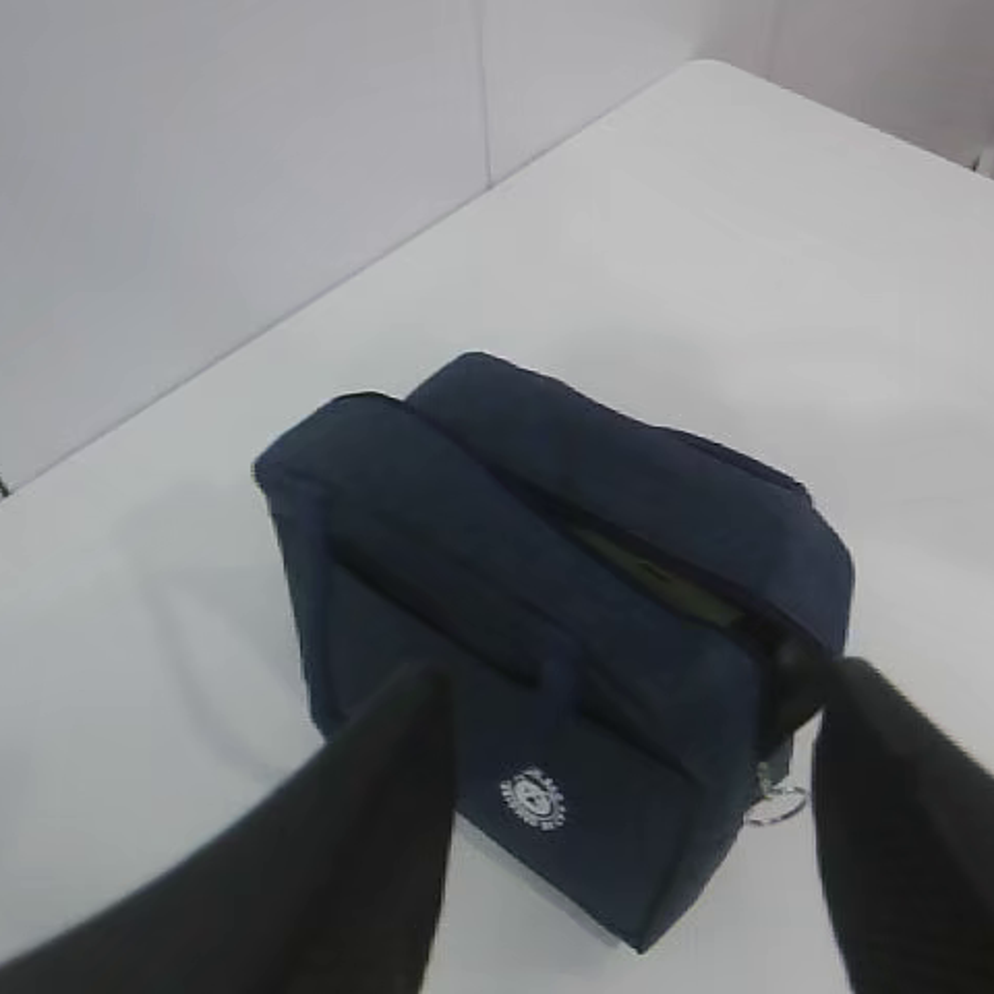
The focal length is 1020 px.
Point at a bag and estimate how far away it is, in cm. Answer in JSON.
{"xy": [551, 601], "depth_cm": 34.9}
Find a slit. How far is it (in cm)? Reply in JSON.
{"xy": [657, 572], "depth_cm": 37.2}
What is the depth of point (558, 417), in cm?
40.8
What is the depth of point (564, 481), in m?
0.388
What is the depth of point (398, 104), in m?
0.687
